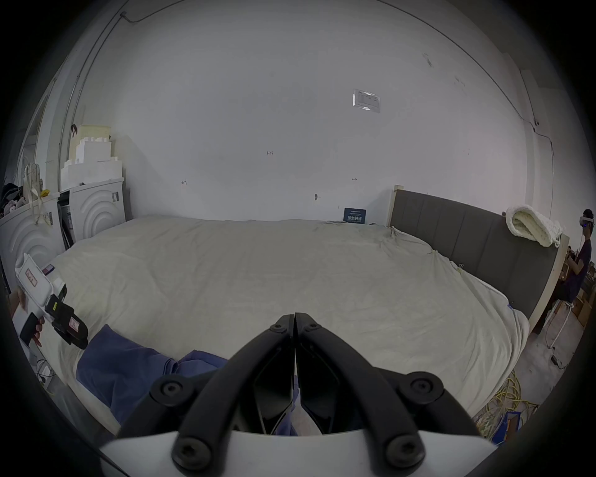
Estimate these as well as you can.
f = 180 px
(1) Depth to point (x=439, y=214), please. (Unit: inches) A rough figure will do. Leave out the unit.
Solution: 28
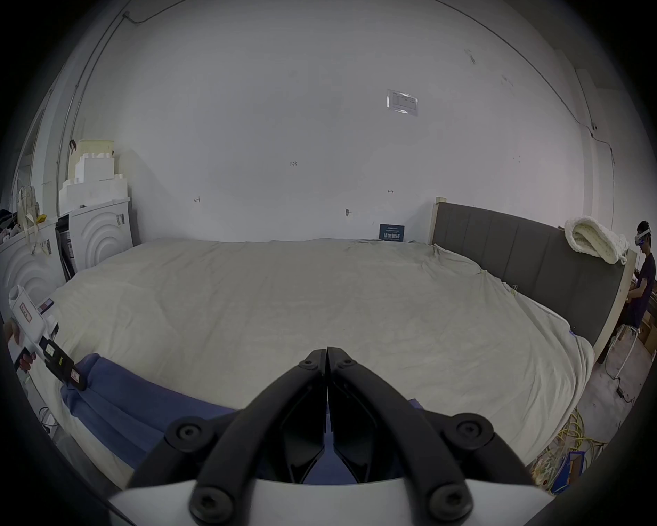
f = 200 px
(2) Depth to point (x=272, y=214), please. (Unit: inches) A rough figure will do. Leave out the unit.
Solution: 46
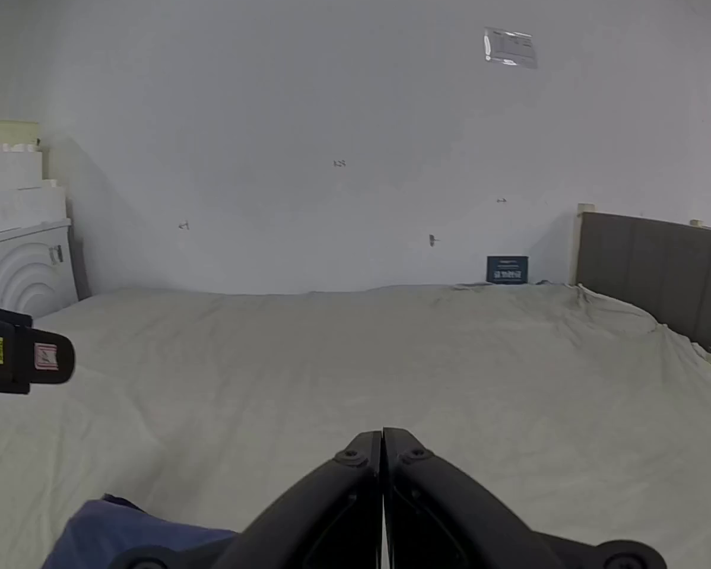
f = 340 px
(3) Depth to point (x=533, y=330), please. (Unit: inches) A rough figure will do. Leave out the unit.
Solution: 30
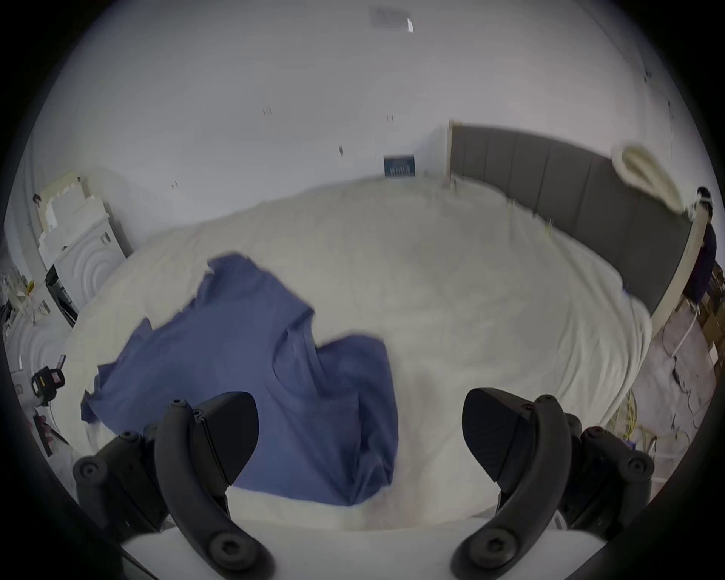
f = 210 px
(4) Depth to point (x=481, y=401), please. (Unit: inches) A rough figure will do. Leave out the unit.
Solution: 3
